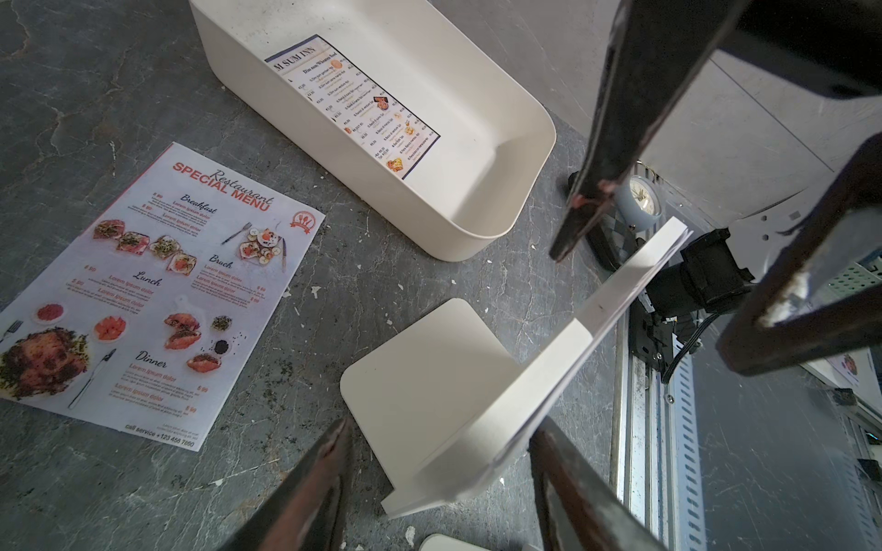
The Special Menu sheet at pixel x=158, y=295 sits 230 mm from the camera.
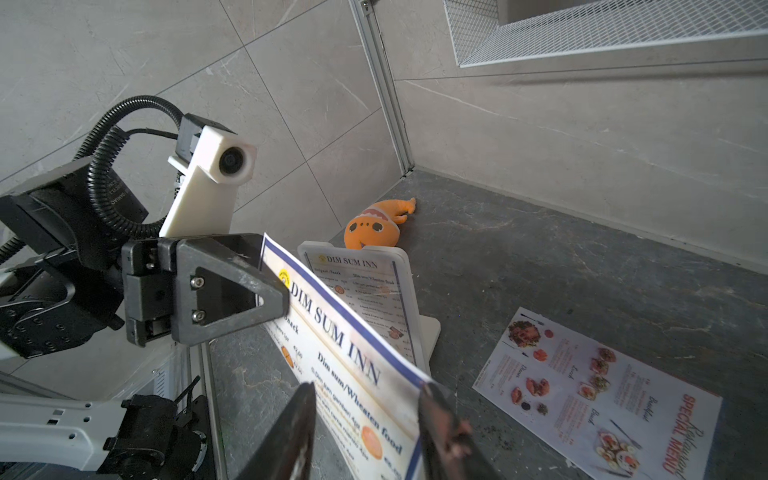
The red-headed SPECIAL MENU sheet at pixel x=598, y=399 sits 313 mm from the camera.
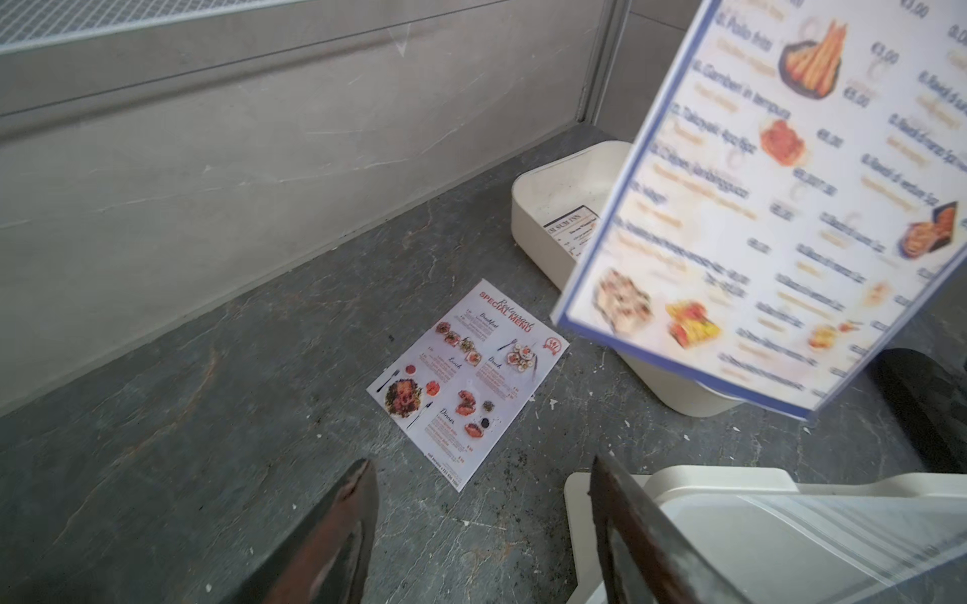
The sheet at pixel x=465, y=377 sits 385 mm from the camera.
